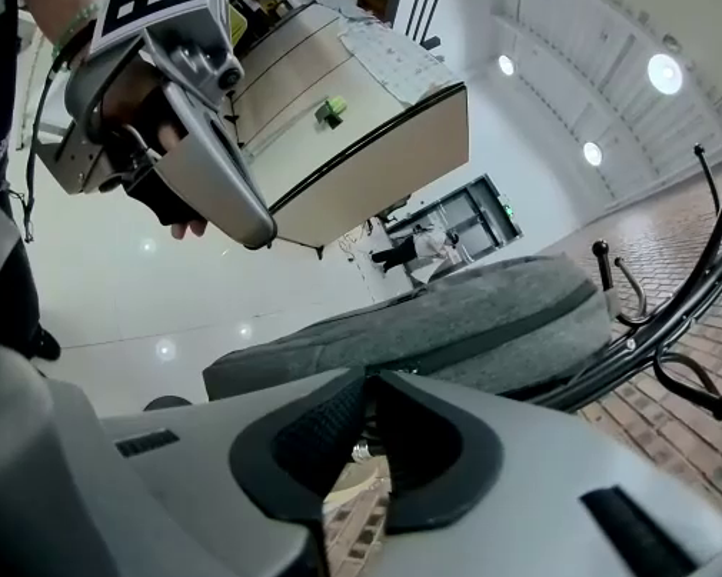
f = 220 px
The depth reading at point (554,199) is 292.8 cm.
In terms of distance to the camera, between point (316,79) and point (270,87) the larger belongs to point (270,87).
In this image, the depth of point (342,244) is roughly 259.0 cm.
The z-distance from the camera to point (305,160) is 120.0 cm.
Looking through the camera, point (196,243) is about 106.7 cm away.
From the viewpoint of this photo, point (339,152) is 110.0 cm away.
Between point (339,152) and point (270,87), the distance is 115.3 cm.
